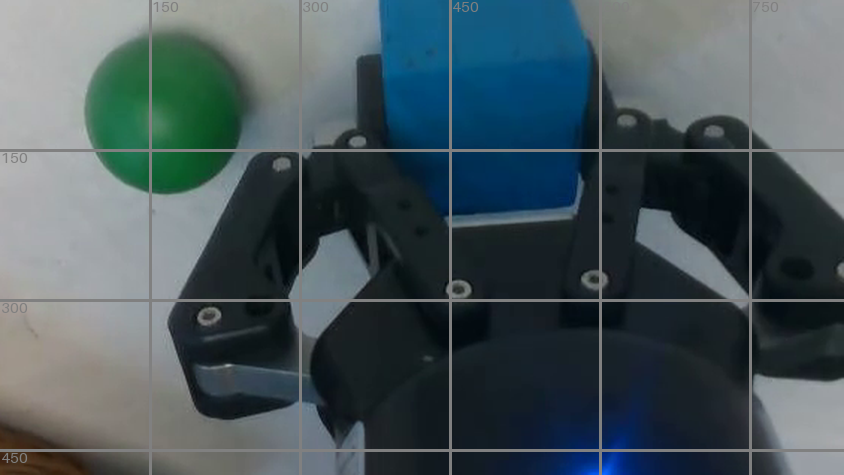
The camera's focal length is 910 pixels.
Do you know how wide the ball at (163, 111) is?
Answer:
Probably around 4.1 cm.
